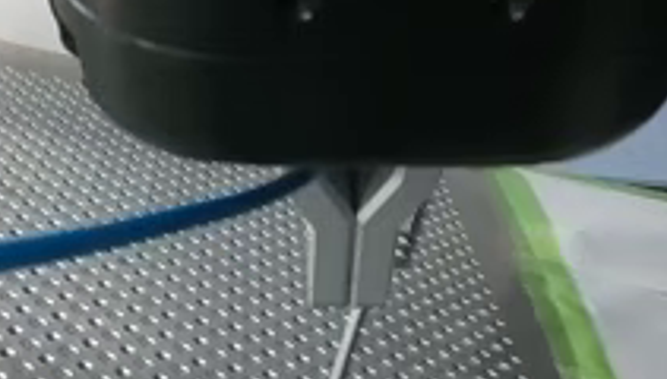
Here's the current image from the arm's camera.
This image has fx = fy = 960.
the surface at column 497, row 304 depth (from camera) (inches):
26
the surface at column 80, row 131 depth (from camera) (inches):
29
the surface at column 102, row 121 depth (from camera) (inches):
30
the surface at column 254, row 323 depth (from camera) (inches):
23
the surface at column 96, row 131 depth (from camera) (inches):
30
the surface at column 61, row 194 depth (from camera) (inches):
25
